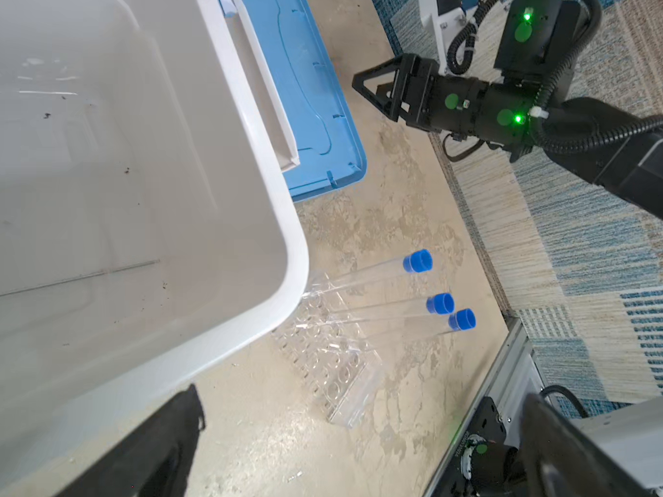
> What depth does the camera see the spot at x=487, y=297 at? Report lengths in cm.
60.9 cm.
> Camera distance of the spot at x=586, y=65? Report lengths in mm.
443 mm.
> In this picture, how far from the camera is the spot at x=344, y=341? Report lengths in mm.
390 mm.
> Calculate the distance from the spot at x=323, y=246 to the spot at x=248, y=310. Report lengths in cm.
25.2 cm.
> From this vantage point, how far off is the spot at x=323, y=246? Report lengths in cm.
40.3 cm.
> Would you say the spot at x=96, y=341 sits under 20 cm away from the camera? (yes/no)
No.
